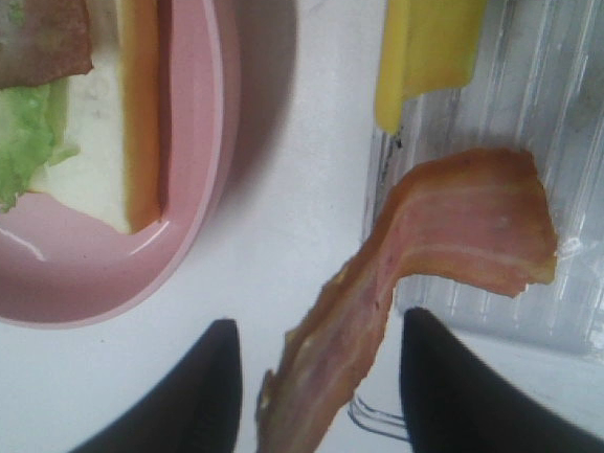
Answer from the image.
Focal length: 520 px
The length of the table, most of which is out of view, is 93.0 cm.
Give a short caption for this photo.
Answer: Gripper holding a bacon strip near a sandwich
distance from camera to the spot at <397, 32>?
Answer: 0.092 meters
Next, the distance between the spot at <551, 275> and the spot at <270, 246>.
Answer: 0.101 meters
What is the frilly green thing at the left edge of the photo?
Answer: It looks like a piece of lettuce.
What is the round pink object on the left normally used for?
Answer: holding or serving food
quick check: the spot at <270, 246> or the spot located at <446, 235> closer to cam?
Answer: The spot located at <446, 235>
Camera-to-spot at <551, 275> range?
Answer: 0.167 meters
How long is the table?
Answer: 93.0 cm
